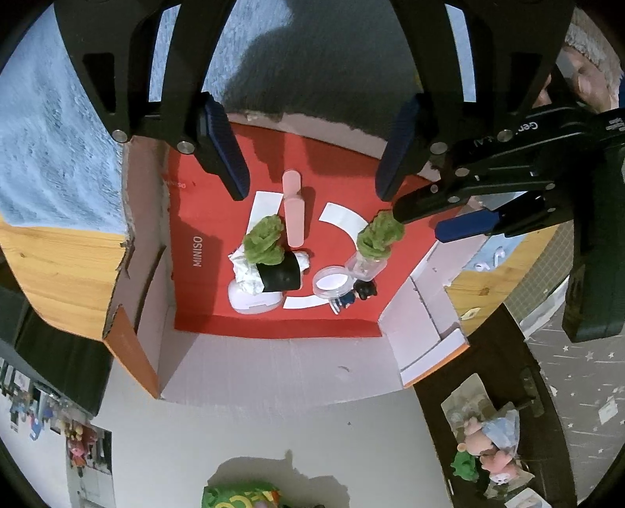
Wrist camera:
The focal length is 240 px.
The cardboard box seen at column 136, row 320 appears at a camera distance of 5.0 inches.
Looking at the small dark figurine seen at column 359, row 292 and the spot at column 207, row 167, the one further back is the small dark figurine seen at column 359, row 292.
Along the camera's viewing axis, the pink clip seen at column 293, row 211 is 6.2 inches out.
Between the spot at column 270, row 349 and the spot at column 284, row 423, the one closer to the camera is the spot at column 270, row 349.
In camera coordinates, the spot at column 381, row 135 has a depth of 6.3 inches.
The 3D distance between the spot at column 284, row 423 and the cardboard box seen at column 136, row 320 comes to 45.7 inches.
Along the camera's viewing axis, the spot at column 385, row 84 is 5.3 inches out.
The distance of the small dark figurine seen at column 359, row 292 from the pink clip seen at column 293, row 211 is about 5.1 inches.
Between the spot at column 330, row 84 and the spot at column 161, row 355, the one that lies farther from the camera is the spot at column 161, row 355.
